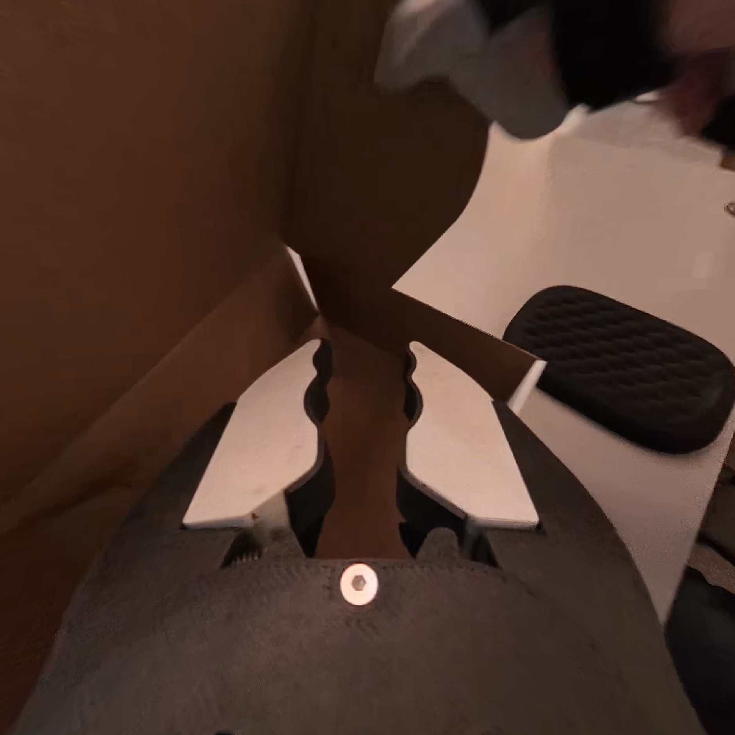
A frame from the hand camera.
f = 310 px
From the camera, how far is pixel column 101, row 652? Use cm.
4.6 centimeters.
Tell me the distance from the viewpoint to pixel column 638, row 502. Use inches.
9.8 inches.
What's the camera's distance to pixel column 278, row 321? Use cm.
30.1 centimeters.
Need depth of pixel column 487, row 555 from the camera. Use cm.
6.0 centimeters.
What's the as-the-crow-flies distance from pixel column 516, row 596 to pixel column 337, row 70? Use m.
0.190 meters.
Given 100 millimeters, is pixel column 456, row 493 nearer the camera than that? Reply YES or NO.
YES.
